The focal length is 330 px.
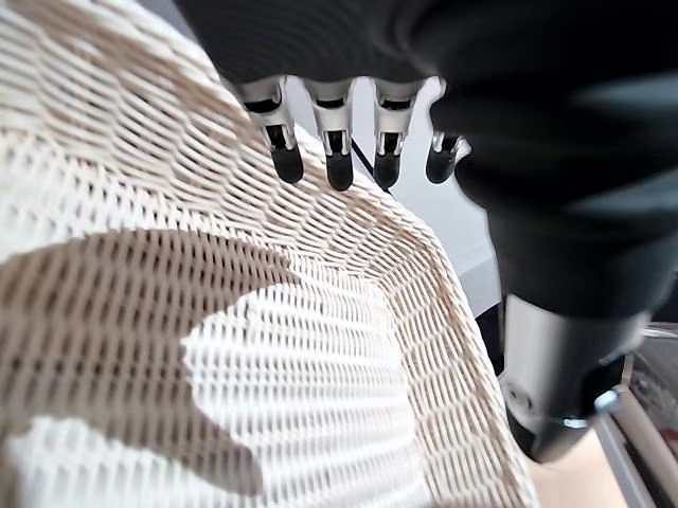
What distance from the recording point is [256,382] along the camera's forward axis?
16.5 cm

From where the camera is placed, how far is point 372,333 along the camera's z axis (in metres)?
0.25

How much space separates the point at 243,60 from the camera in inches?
3.01

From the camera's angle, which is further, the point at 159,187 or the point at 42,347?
the point at 159,187

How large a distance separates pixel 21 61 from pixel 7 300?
0.293 feet

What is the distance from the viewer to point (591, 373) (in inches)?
2.83

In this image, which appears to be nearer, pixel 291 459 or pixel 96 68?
pixel 96 68

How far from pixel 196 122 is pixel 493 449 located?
25.4cm

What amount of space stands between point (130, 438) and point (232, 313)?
68 mm

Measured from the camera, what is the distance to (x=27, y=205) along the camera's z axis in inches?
4.95

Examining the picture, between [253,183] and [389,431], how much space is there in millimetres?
177

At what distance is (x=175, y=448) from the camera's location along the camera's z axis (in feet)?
0.42

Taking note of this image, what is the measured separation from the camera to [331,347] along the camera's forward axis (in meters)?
0.21

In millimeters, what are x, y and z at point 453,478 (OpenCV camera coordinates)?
(69, 135, 217)

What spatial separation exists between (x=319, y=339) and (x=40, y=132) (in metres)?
0.17

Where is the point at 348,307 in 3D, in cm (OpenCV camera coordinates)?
(0.0, 2.6, 24.5)

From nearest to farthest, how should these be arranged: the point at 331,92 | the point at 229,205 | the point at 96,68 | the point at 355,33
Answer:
1. the point at 355,33
2. the point at 331,92
3. the point at 96,68
4. the point at 229,205

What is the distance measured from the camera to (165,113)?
0.15 m

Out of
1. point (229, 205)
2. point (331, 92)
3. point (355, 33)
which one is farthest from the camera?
point (229, 205)

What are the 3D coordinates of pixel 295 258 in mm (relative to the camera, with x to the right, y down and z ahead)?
(-36, -9, 226)

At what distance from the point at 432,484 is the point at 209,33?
25.8 cm

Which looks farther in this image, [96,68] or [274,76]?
[96,68]

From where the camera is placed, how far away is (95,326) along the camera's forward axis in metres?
0.13
